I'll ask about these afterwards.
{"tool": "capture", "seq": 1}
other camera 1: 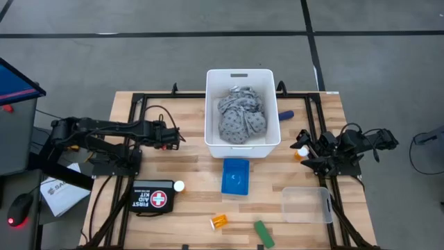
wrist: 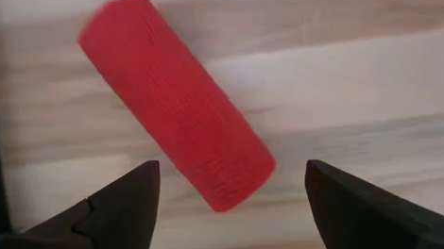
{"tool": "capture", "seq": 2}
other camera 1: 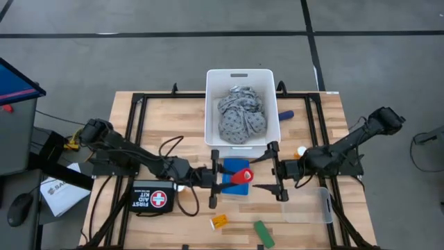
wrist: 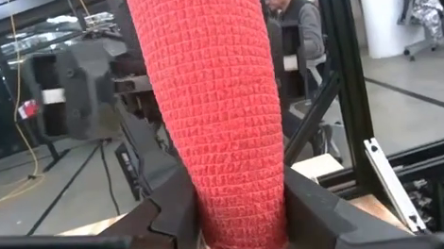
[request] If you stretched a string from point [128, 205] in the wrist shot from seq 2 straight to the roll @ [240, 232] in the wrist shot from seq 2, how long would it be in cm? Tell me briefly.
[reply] Somewhere around 257.2 centimetres.
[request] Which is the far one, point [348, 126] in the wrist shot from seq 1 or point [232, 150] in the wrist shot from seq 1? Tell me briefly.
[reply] That's point [348, 126] in the wrist shot from seq 1.
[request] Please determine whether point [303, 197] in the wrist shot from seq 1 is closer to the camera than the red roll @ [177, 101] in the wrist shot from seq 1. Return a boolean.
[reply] false
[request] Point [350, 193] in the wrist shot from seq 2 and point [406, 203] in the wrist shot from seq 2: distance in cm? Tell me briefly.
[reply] Just about 9.8 centimetres.
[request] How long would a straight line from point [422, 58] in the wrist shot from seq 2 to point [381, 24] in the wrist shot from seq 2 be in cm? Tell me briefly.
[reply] About 67.1 centimetres.
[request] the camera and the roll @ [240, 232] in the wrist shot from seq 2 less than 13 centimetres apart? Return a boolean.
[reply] true
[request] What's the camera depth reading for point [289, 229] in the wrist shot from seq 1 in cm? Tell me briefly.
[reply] I'd say 16.5 centimetres.
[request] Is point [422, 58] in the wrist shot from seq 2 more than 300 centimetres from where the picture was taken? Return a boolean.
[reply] true
